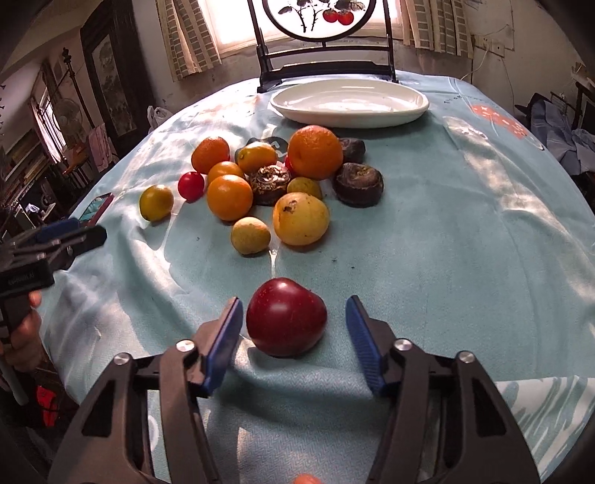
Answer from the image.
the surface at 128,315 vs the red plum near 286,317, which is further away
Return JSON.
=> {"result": "surface at 128,315"}
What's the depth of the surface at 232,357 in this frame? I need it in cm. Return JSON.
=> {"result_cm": 9.3}
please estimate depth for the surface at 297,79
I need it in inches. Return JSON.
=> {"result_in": 22.6}
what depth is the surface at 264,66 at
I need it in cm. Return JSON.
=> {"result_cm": 48.9}
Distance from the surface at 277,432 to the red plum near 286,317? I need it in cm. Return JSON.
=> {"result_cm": 5.7}
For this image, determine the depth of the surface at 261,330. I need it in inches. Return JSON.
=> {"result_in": 3.8}
